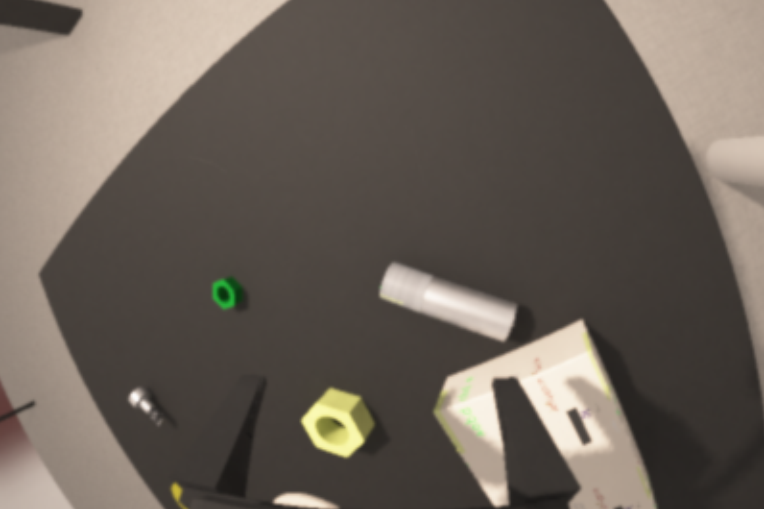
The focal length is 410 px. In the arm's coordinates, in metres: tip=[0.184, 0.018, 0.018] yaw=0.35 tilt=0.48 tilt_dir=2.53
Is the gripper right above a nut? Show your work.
Nut: pixel (334, 433)
Where the gripper would land: (430, 307)
Gap right in the image ≈ -0.068 m
Gap up in the image ≈ -0.107 m
Image right, in the arm's axes = (cos(yaw), sin(yaw)) = (cos(0.35), sin(0.35)) = (0.939, 0.343)
Image up, in the arm's axes = (-sin(yaw), cos(yaw)) = (-0.343, 0.939)
Move = gap right · image right + gap up · image up = -0.068 · (0.939, 0.343) + (-0.107) · (-0.343, 0.939) = (-0.027, -0.124) m
Goal = tip + move = (0.184, 0.018) + (-0.027, -0.124) = (0.157, -0.106) m
Length of the move = √((-0.027)² + (-0.124)²) = 0.127 m
Lined up (within 0.02 m)? 0.127 ≥ 0.02, so no
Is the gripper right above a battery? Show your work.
Battery: pixel (448, 302)
Where the gripper would land: (430, 307)
Gap right in the image ≈ 0.009 m
Gap up in the image ≈ 0.003 m
Image right, in the arm's axes = (cos(yaw), sin(yaw)) = (cos(0.35), sin(0.35)) = (0.939, 0.343)
Image up, in the arm's axes = (-sin(yaw), cos(yaw)) = (-0.343, 0.939)
Move = gap right · image right + gap up · image up = 0.009 · (0.939, 0.343) + 0.003 · (-0.343, 0.939) = (0.007, 0.006) m
Goal = tip + move = (0.184, 0.018) + (0.007, 0.006) = (0.191, 0.024) m
Length of the move = √(0.007² + 0.006²) = 0.009 m
Lined up (within 0.02 m)? 0.009 < 0.02, so yes
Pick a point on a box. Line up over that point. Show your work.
Box: pixel (569, 417)
Where the gripper would land: (430, 307)
Gap right in the image ≈ 0.075 m
Gap up in the image ≈ -0.048 m
Image right, in the arm's axes = (cos(yaw), sin(yaw)) = (cos(0.35), sin(0.35)) = (0.939, 0.343)
Image up, in the arm's axes = (-sin(yaw), cos(yaw)) = (-0.343, 0.939)
Move = gap right · image right + gap up · image up = 0.075 · (0.939, 0.343) + (-0.048) · (-0.343, 0.939) = (0.087, -0.019) m
Goal = tip + move = (0.184, 0.018) + (0.087, -0.019) = (0.271, -0.001) m
Length of the move = √(0.087² + (-0.019)²) = 0.089 m
Lined up to begin with (within 0.02 m)? 0.089 ≥ 0.02, so no
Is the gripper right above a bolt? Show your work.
Bolt: pixel (146, 404)
Where the gripper would land: (430, 307)
Gap right in the image ≈ -0.274 m
Gap up in the image ≈ -0.147 m
Image right, in the arm's axes = (cos(yaw), sin(yaw)) = (cos(0.35), sin(0.35)) = (0.939, 0.343)
Image up, in the arm's axes = (-sin(yaw), cos(yaw)) = (-0.343, 0.939)
Move = gap right · image right + gap up · image up = -0.274 · (0.939, 0.343) + (-0.147) · (-0.343, 0.939) = (-0.207, -0.232) m
Goal = tip + move = (0.184, 0.018) + (-0.207, -0.232) = (-0.023, -0.214) m
Length of the move = √((-0.207)² + (-0.232)²) = 0.311 m
Lined up (within 0.02 m)? 0.311 ≥ 0.02, so no
